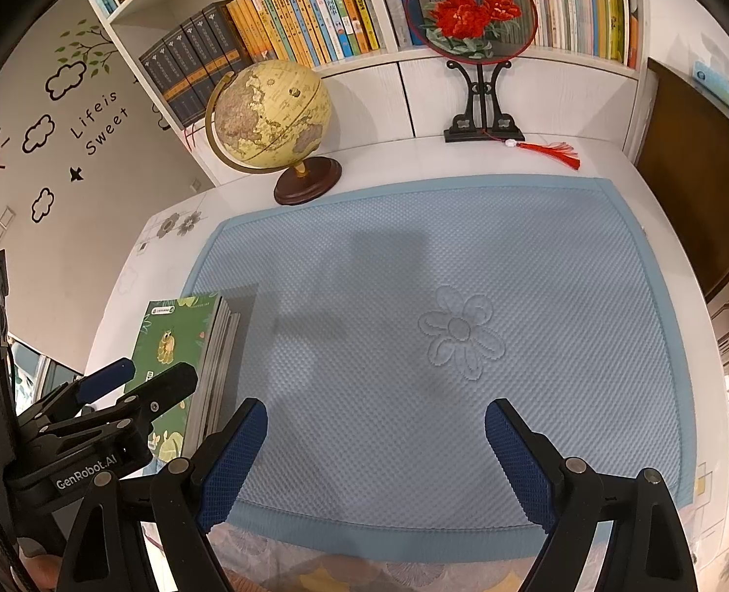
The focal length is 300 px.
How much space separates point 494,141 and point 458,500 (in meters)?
0.570

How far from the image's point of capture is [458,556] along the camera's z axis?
0.613 ft

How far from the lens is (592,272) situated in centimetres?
29.4

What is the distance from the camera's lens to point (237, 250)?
19.22 inches

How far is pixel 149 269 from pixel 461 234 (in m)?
0.672

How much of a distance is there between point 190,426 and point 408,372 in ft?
0.831

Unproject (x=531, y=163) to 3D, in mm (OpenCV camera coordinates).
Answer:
(283, -234, 426)

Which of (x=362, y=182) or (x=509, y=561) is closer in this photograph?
(x=509, y=561)

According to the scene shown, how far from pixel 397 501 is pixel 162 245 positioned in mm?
733

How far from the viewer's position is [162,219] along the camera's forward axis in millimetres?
712

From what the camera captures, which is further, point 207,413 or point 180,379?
point 207,413

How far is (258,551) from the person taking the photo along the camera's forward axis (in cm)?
23.0

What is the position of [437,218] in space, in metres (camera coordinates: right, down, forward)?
(0.100, -0.107, 0.399)

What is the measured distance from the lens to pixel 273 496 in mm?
260

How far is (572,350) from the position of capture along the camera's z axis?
0.850ft

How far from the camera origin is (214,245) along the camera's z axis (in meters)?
0.517

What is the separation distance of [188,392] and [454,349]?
0.815 ft

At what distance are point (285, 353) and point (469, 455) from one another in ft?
0.773

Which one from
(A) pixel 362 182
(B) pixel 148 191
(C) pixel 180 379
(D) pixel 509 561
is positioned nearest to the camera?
(C) pixel 180 379

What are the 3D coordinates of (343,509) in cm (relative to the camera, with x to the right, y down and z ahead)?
(-2.2, 20.5, 24.0)

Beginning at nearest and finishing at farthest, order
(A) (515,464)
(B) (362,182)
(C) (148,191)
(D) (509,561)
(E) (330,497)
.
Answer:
(A) (515,464), (D) (509,561), (E) (330,497), (B) (362,182), (C) (148,191)

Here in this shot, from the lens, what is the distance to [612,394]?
0.719ft
